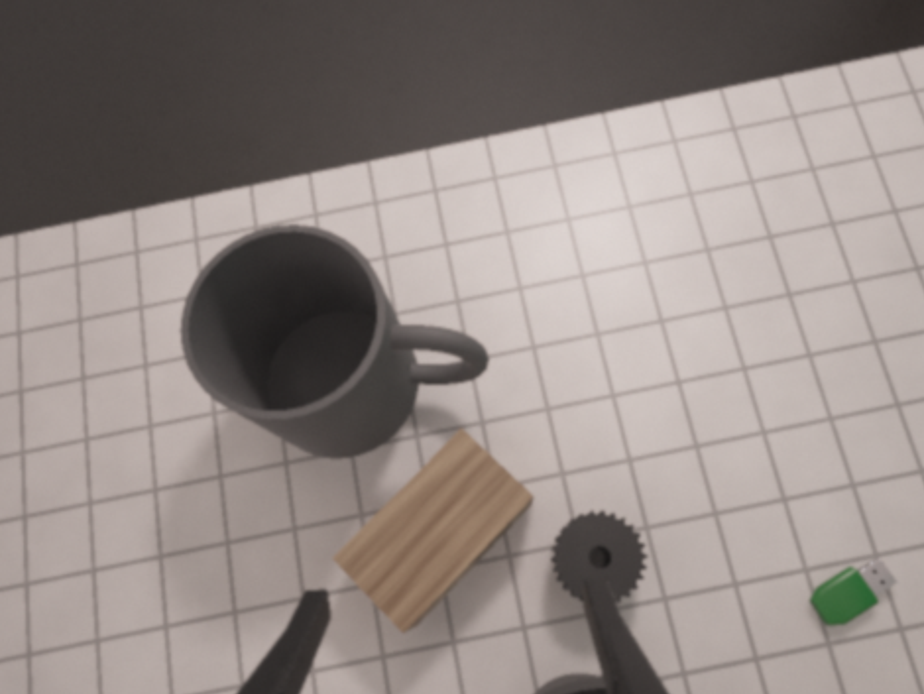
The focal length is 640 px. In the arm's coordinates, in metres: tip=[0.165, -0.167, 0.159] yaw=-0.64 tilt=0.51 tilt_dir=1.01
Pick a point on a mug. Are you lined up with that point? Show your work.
Mug: pixel (309, 339)
Going straight down, the gripper lands at: (484, 588)
Error right in the image ≈ -0.083 m
Error up in the image ≈ 0.123 m
Image right, in the arm's axes = (cos(yaw), sin(yaw)) = (cos(-0.64), sin(-0.64)) = (0.802, -0.597)
Image up, in the arm's axes = (-sin(yaw), cos(yaw)) = (0.597, 0.802)
Move = error right × image right + error up × image up = -0.083 × (0.802, -0.597) + 0.123 × (0.597, 0.802) = (0.007, 0.148) m
Target = tip + move = (0.165, -0.167) + (0.007, 0.148) = (0.172, -0.019) m
Distance to move = √(0.007² + 0.148²) = 0.148 m
Lined up (within 0.02 m)? 0.148 ≥ 0.02, so no
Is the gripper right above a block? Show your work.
Block: pixel (433, 531)
Going straight down, the gripper lands at: (484, 588)
Error right in the image ≈ -0.019 m
Error up in the image ≈ 0.023 m
Image right, in the arm's axes = (cos(yaw), sin(yaw)) = (cos(-0.64), sin(-0.64)) = (0.802, -0.597)
Image up, in the arm's axes = (-sin(yaw), cos(yaw)) = (0.597, 0.802)
Move = error right × image right + error up × image up = -0.019 × (0.802, -0.597) + 0.023 × (0.597, 0.802) = (-0.002, 0.030) m
Target = tip + move = (0.165, -0.167) + (-0.002, 0.030) = (0.163, -0.137) m
Distance to move = √((-0.002)² + 0.030²) = 0.030 m
Lined up (within 0.02 m)? 0.030 ≥ 0.02, so no
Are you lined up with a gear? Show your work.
Gear: pixel (606, 537)
Going straight down, the gripper lands at: (484, 588)
Error right in the image ≈ 0.053 m
Error up in the image ≈ 0.019 m
Image right, in the arm's axes = (cos(yaw), sin(yaw)) = (cos(-0.64), sin(-0.64)) = (0.802, -0.597)
Image up, in the arm's axes = (-sin(yaw), cos(yaw)) = (0.597, 0.802)
Move = error right × image right + error up × image up = 0.053 × (0.802, -0.597) + 0.019 × (0.597, 0.802) = (0.054, -0.016) m
Target = tip + move = (0.165, -0.167) + (0.054, -0.016) = (0.219, -0.183) m
Distance to move = √(0.054² + (-0.016)²) = 0.056 m
Lined up (within 0.02 m)? 0.056 ≥ 0.02, so no
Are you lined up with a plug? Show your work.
Plug: pixel (850, 592)
Going straight down, the gripper lands at: (484, 588)
Error right in the image ≈ 0.158 m
Error up in the image ≈ -0.008 m
Image right, in the arm's axes = (cos(yaw), sin(yaw)) = (cos(-0.64), sin(-0.64)) = (0.802, -0.597)
Image up, in the arm's axes = (-sin(yaw), cos(yaw)) = (0.597, 0.802)
Move = error right × image right + error up × image up = 0.158 × (0.802, -0.597) + (-0.008) × (0.597, 0.802) = (0.122, -0.101) m
Target = tip + move = (0.165, -0.167) + (0.122, -0.101) = (0.287, -0.268) m
Distance to move = √(0.122² + (-0.101)²) = 0.158 m
Lined up (within 0.02 m)? 0.158 ≥ 0.02, so no
